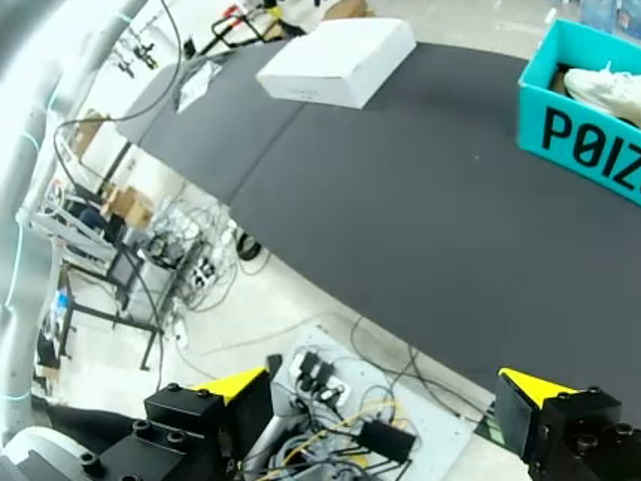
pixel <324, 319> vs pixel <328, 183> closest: pixel <328, 183>
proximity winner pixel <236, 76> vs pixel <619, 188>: pixel <619, 188>
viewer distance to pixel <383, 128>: 0.66 meters
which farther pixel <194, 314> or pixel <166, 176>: pixel <166, 176>
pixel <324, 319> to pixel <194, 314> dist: 0.97 meters
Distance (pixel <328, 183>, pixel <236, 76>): 0.89 meters
